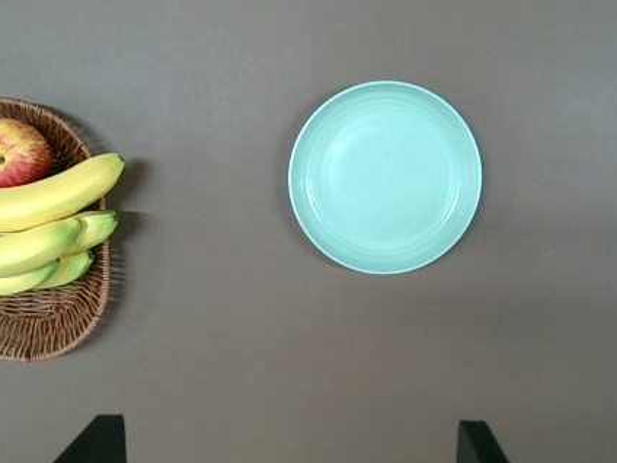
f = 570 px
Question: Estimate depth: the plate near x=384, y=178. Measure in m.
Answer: About 0.600 m.

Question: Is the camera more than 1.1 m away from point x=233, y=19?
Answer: No.

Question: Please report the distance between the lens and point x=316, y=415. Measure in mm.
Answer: About 649 mm.

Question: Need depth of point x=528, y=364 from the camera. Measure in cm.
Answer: About 62.7 cm.

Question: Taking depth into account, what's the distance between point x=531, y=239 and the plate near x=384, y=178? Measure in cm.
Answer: About 17.5 cm.

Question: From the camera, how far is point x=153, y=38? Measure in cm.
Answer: About 59.5 cm.

